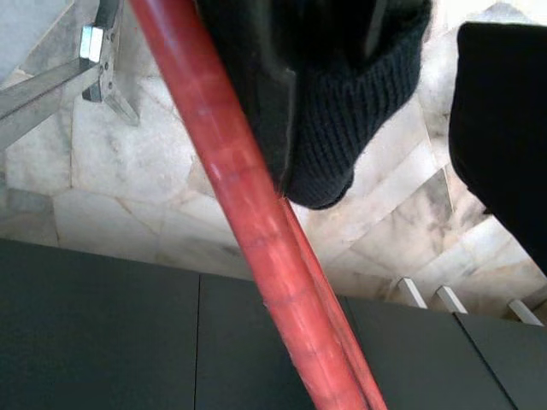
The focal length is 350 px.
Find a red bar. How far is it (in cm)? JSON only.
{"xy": [255, 231], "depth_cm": 6.1}
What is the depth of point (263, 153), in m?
0.07
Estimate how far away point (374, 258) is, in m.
0.97
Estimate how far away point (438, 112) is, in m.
0.86
